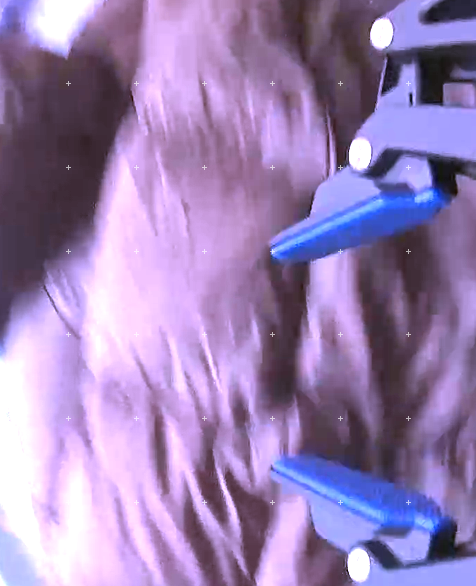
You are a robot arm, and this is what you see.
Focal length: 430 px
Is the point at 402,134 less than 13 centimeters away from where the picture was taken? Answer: Yes.
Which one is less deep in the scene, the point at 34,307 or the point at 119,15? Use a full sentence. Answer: Comparing how far the point at 34,307 and the point at 119,15 are from the camera, the nearer is the point at 34,307.
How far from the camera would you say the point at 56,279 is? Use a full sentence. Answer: The scene depth at the point at 56,279 is 29 centimeters.
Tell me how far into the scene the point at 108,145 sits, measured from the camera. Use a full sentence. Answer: The point at 108,145 is at a depth of 29 centimeters.
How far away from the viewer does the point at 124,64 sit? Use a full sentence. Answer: The distance between the camera and the point at 124,64 comes out to 33 centimeters.
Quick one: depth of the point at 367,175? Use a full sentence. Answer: The camera sees the point at 367,175 at a depth of 8 centimeters.
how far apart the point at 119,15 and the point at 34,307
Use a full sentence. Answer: The 3D distance between the point at 119,15 and the point at 34,307 comes to 30 centimeters.
